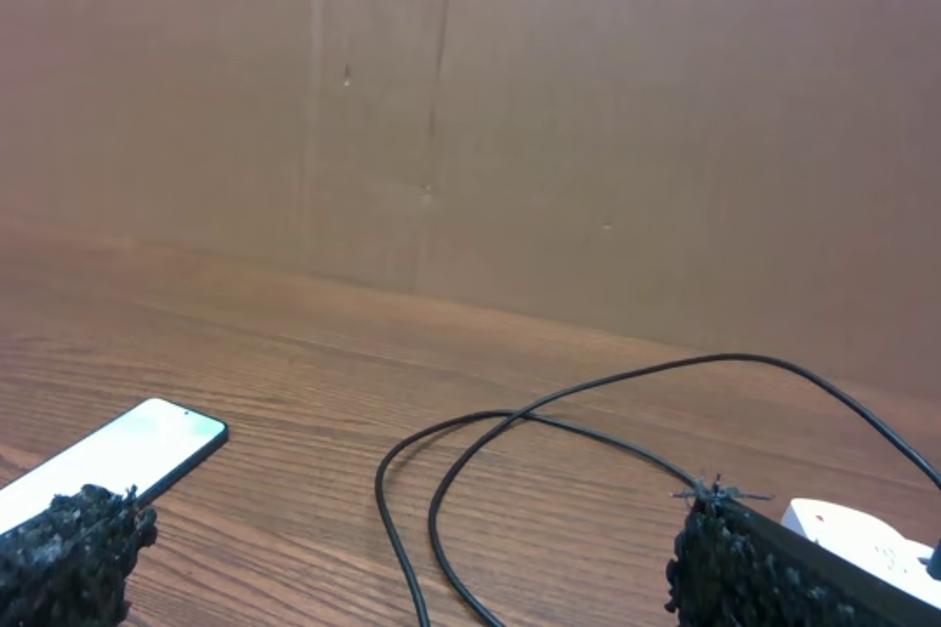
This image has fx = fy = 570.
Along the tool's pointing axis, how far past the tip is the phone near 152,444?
22.8 centimeters.
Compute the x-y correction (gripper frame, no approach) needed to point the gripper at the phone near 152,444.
17.4 centimeters left, 16.4 centimeters down.
